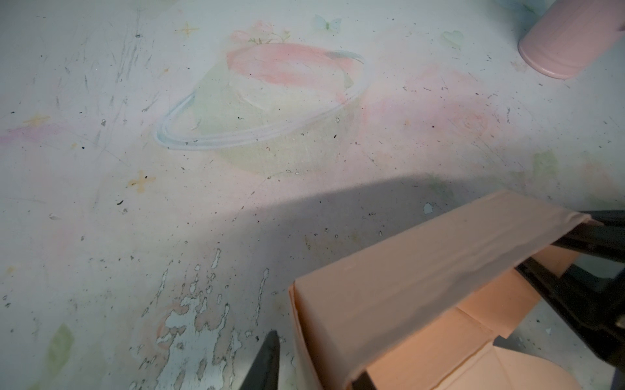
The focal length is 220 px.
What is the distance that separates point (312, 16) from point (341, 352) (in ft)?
1.36

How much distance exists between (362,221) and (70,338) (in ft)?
0.84

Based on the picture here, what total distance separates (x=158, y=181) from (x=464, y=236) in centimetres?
25.4

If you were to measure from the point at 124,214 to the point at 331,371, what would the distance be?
0.23 metres

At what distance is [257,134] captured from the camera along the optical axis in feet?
0.81

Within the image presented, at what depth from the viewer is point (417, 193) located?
0.24 metres

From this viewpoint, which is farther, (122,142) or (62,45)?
(62,45)

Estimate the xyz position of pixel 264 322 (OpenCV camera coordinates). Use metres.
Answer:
(-0.033, 0.084, 0.181)

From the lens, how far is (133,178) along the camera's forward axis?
0.715 feet

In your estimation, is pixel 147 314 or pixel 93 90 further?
pixel 93 90

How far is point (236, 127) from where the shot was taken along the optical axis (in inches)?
9.80

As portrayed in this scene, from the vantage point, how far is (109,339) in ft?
0.56

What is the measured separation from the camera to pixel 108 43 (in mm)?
282

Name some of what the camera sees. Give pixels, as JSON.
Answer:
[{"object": "box", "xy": [422, 277]}]

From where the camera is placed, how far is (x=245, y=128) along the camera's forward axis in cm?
24.9

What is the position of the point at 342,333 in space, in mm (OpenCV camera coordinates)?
(13, 38, 75)

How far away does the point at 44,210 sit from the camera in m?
0.20

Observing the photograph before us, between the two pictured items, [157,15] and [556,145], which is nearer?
[556,145]
